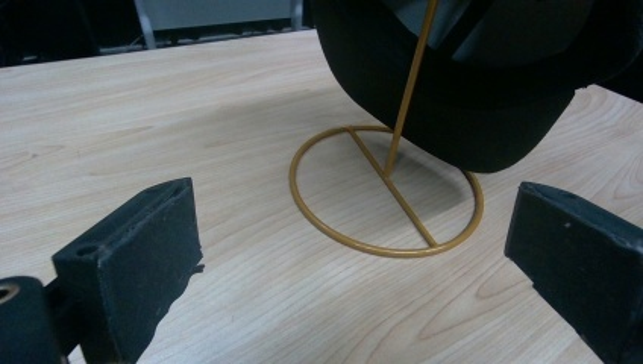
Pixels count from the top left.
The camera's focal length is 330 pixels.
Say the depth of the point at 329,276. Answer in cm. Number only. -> 20.7
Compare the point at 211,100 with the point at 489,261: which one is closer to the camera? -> point at 489,261
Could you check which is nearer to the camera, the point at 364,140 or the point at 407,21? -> point at 407,21
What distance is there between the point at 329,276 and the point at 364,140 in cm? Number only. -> 15.6
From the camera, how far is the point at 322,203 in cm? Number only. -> 25.3
